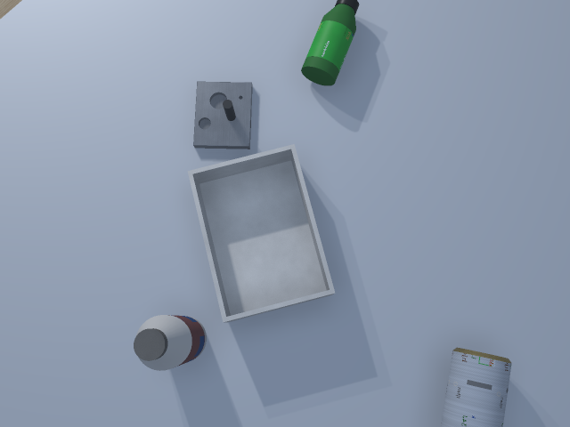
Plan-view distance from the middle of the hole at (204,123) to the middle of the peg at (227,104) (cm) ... 3.6 centimeters
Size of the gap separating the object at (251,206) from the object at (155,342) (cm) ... 3.0 centimeters
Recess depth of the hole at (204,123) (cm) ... 0.7 centimeters
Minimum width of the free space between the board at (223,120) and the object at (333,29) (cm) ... 6.7 centimeters
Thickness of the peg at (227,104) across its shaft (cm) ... 1.2 centimeters
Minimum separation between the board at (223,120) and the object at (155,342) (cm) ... 22.0 centimeters
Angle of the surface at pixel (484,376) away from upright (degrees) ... 82 deg
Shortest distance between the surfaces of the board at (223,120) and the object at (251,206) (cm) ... 2.5 centimeters
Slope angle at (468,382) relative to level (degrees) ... 36 deg
